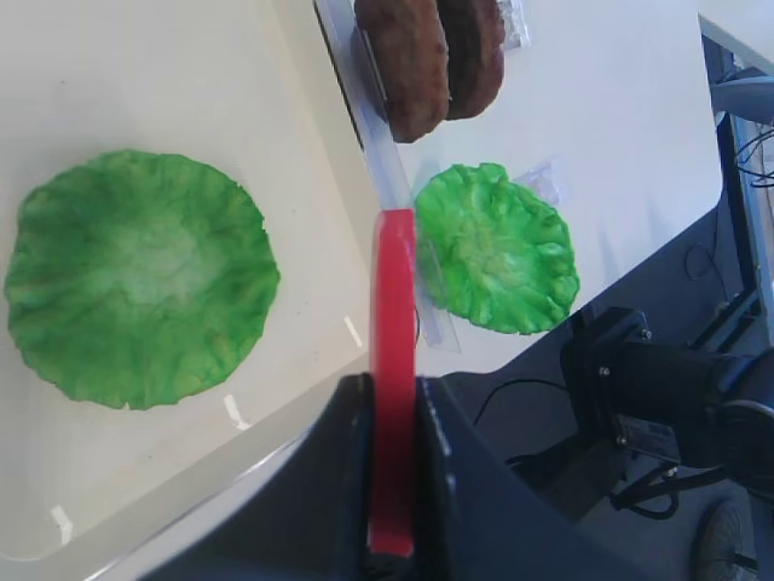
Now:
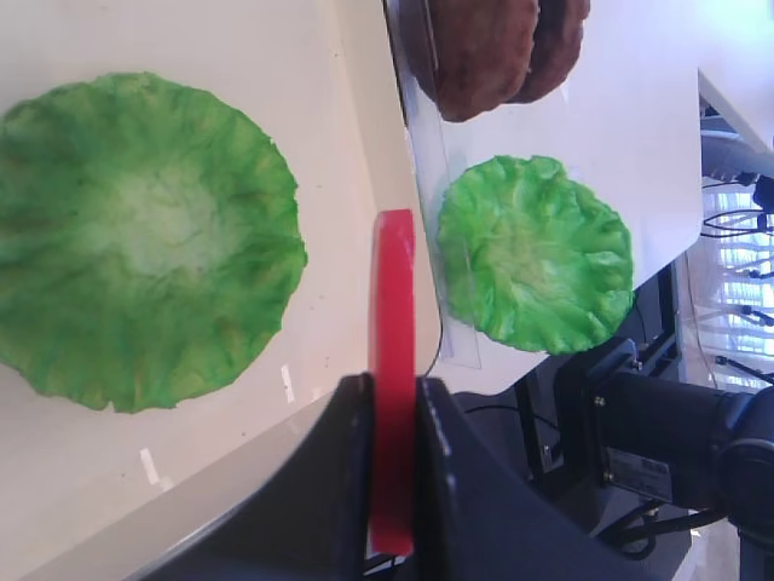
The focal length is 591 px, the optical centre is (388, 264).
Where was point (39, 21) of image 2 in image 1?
[45, 120]
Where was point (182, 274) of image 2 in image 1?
[173, 299]
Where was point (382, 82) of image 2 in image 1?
[338, 117]
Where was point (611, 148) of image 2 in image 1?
[599, 130]
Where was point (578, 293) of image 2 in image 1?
[536, 280]
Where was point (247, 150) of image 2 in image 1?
[218, 195]
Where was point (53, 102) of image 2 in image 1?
[59, 184]
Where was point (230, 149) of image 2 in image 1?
[204, 196]
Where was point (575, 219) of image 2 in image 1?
[523, 216]
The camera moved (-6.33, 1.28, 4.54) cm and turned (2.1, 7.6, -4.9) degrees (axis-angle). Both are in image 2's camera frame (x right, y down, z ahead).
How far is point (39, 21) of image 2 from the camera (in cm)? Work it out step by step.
In image 1: (45, 120)
Lens distortion: small
With the camera's turn undone = (45, 120) rotated by (-2.1, -7.6, 4.9) degrees = (-51, 96)
Parallax in x = -51 - 39 = -90 px
Pixels from centre = -51 - 388 = -439 px
Depth = (focal length · move right - pixels from centre · move ahead) / parallax = (591 · (-6.33) - (-439) · 4.54) / (-90) = (-3741.03 - (-1993.06)) / (-90) = -1747.97 / (-90) = 19.4 cm
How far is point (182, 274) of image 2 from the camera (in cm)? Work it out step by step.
In image 1: (173, 299)
Lens distortion: small
With the camera's turn undone = (173, 299) rotated by (-2.1, -7.6, 4.9) degrees = (75, 300)
Parallax in x = 75 - 182 = -107 px
Pixels from centre = 75 - 388 = -313 px
Depth = (focal length · move right - pixels from centre · move ahead) / parallax = (591 · (-6.33) - (-313) · 4.54) / (-107) = (-3741.03 - (-1421.02)) / (-107) = -2320.01 / (-107) = 21.7 cm
